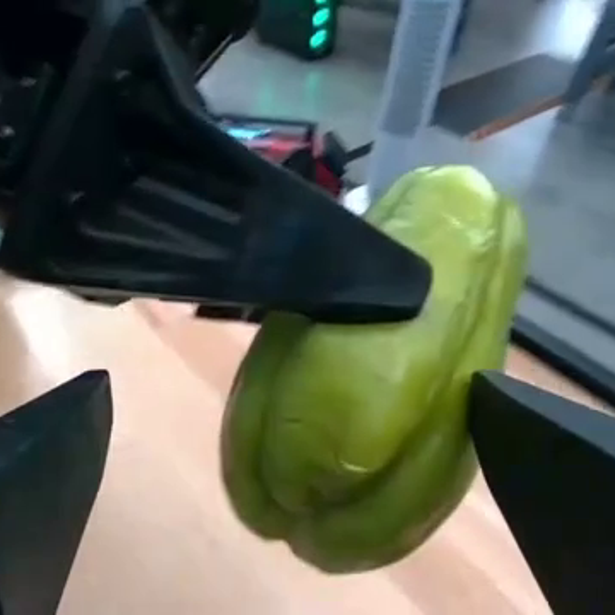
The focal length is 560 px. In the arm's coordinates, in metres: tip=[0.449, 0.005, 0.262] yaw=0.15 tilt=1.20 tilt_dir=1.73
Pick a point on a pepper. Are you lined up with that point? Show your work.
Pepper: at (381, 385)
Spot straight below the gripper: (289, 405)
Offset right in the image ≈ 0.017 m
Offset up in the image ≈ -0.002 m
Image right, in the arm's axes = (cos(yaw), sin(yaw)) = (cos(0.15), sin(0.15)) = (0.989, 0.149)
Image up, in the arm's axes = (-sin(yaw), cos(yaw)) = (-0.149, 0.989)
Move = offset right · image right + offset up · image up = 0.017 · (0.989, 0.149) + (-0.002) · (-0.149, 0.989) = (0.017, 0.001) m
Target = tip + move = (0.449, 0.005) + (0.017, 0.001) = (0.466, 0.006) m
Length of the move = √(0.017² + 0.001²) = 0.017 m
Lined up (within 0.02 m)? 0.017 < 0.02, so yes
